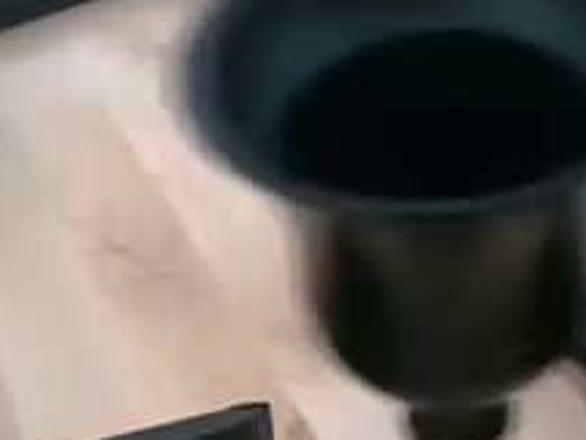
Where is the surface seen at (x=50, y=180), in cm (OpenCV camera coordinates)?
(-10.9, -1.7, 43.0)

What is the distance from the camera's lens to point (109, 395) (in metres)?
0.333

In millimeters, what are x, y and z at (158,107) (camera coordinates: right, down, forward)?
(-64, -55, 458)

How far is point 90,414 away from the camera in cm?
32.9

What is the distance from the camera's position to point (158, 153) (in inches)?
16.98

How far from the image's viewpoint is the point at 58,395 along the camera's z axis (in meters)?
0.338

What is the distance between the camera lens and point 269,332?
342 mm

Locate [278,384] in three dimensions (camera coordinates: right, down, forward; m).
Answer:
(-0.005, 0.060, 0.323)

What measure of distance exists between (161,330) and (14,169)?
0.133 meters

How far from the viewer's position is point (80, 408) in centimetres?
33.2

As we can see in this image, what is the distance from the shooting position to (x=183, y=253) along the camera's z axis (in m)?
0.381

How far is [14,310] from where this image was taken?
1.222 ft

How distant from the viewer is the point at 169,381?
333 mm
